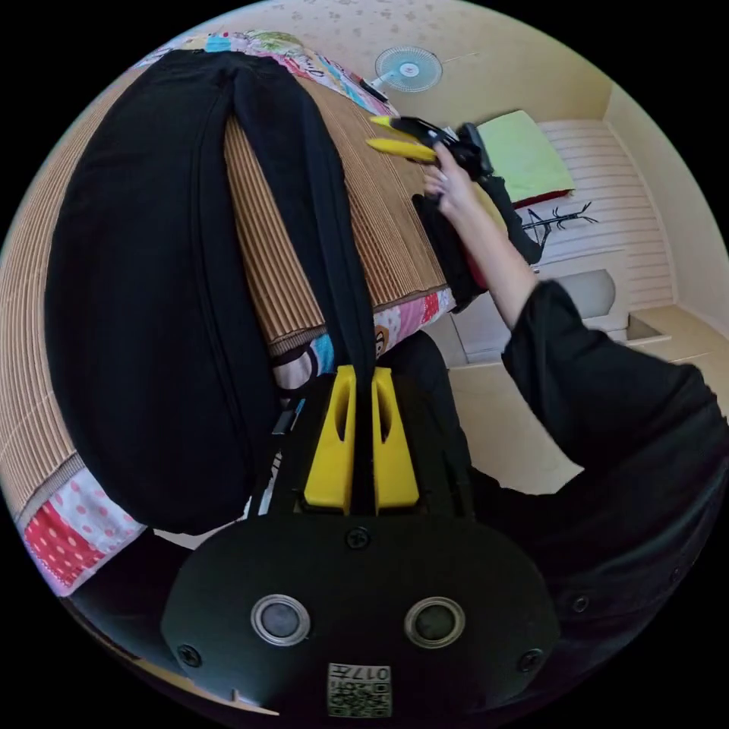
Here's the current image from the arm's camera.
Seen from the camera, the spot at x=389, y=275 lies at a depth of 0.320 meters.
Of the spot at x=373, y=259 and the spot at x=265, y=336, the one sitting further away is the spot at x=373, y=259.
The extra depth of the spot at x=411, y=255 over the spot at x=317, y=344 is 0.181 meters.
The z-distance from the camera to the spot at x=225, y=391 is 0.132 meters.
The spot at x=225, y=391 and the spot at x=411, y=255 are 0.405 meters apart.
